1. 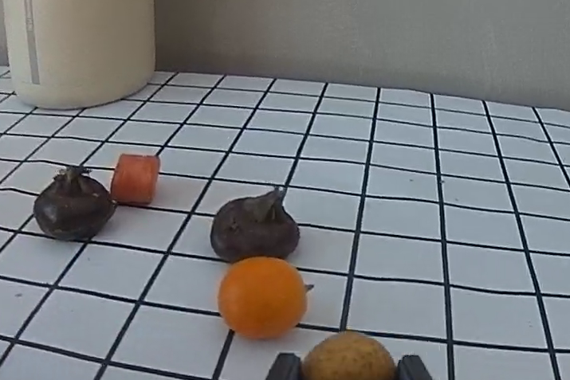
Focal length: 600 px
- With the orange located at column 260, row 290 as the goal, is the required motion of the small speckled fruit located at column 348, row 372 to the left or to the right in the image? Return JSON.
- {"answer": "left"}
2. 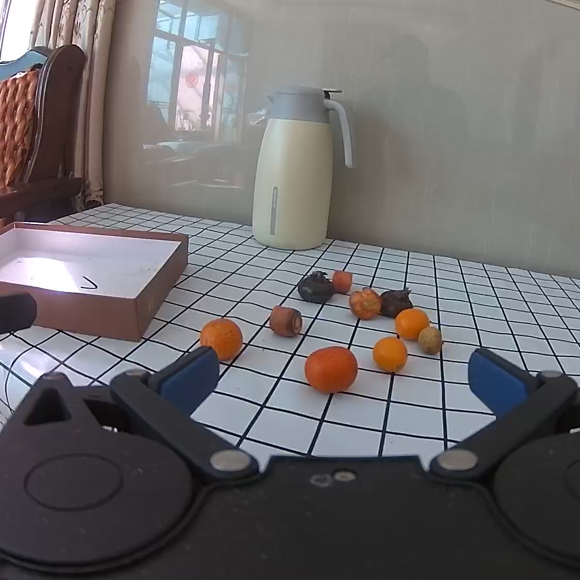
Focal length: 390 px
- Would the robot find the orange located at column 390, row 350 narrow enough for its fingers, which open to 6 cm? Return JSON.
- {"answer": true}
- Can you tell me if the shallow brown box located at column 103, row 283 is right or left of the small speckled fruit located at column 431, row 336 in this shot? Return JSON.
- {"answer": "left"}
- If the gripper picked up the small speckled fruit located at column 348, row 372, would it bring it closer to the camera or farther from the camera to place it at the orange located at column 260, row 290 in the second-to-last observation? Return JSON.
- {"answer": "farther"}
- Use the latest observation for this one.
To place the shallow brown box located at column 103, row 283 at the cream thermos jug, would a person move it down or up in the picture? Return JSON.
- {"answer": "up"}
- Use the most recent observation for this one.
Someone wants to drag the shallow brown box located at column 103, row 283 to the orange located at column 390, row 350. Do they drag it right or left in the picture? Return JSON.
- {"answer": "right"}
